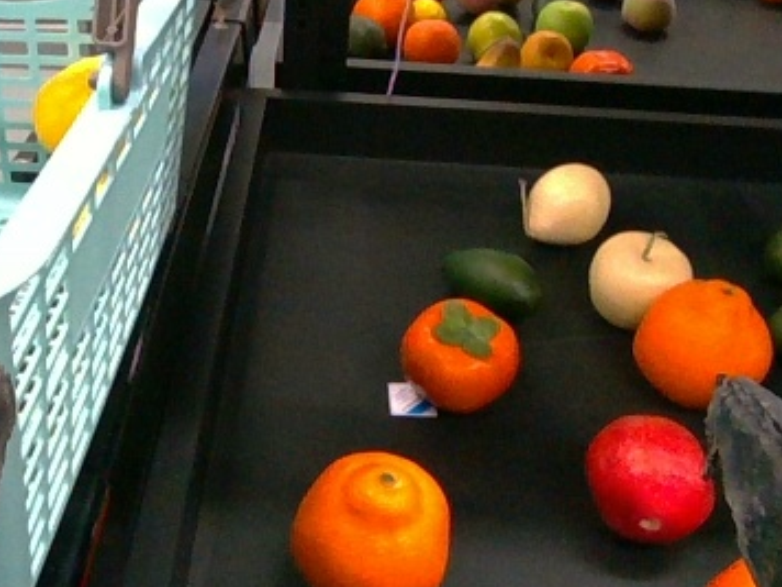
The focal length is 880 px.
gripper approach distance the orange (mm) = 245
sideways offset of the orange from fingertips (mm; count right as positive) = +39
